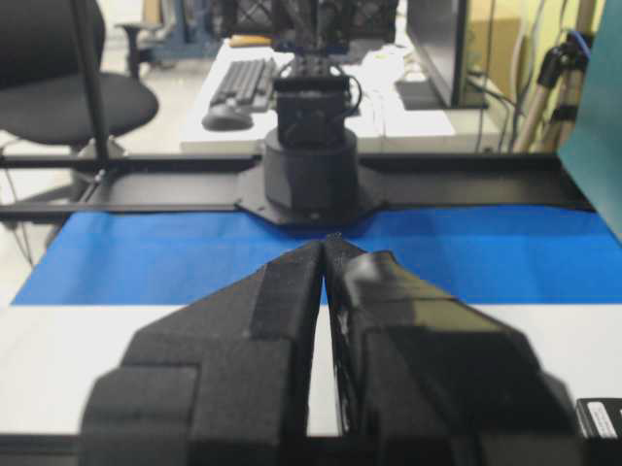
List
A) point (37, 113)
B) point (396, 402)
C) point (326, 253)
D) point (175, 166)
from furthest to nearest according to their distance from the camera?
point (37, 113) → point (175, 166) → point (326, 253) → point (396, 402)

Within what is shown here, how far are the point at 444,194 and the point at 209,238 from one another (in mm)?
321

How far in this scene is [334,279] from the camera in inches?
4.85

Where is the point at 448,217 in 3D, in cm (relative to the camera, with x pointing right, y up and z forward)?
(17.9, 3.0, 80.1)

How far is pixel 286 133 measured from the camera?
0.756 metres

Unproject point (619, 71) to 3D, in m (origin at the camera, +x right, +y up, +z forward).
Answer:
(0.370, 0.202, 0.746)

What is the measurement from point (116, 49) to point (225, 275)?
9.719ft

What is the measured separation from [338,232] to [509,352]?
27.03 inches

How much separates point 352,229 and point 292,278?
2.155 ft

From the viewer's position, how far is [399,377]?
7.9 centimetres

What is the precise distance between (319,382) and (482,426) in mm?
363

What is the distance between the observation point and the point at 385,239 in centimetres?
75.5

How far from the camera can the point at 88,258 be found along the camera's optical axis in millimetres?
716

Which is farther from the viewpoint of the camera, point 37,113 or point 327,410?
point 37,113

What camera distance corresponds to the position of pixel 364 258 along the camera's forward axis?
0.416ft

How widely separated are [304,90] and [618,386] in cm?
45.6

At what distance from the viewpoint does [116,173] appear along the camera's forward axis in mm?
922

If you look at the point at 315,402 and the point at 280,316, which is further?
the point at 315,402

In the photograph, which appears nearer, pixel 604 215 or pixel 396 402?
pixel 396 402

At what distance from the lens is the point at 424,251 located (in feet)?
2.393

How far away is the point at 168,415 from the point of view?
0.079 m

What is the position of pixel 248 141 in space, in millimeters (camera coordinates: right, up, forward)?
(-113, 193, 1214)

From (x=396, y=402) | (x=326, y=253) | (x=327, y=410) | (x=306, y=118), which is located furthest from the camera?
(x=306, y=118)
